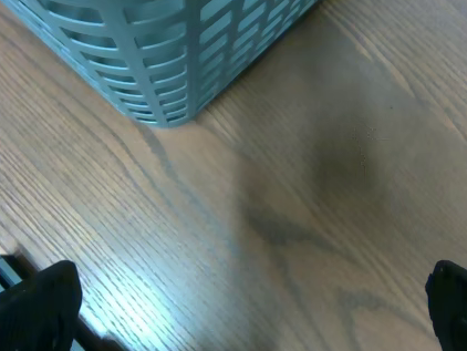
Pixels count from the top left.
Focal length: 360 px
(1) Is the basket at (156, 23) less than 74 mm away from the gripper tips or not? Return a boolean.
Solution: false
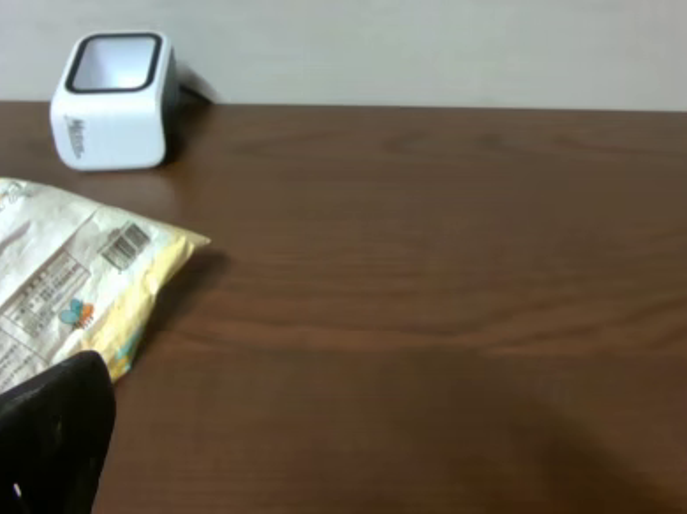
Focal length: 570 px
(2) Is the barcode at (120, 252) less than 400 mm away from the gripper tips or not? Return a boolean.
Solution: true
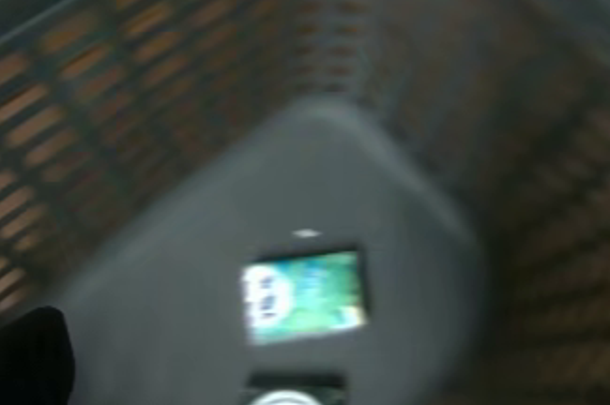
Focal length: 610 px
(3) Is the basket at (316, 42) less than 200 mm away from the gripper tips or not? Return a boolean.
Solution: false
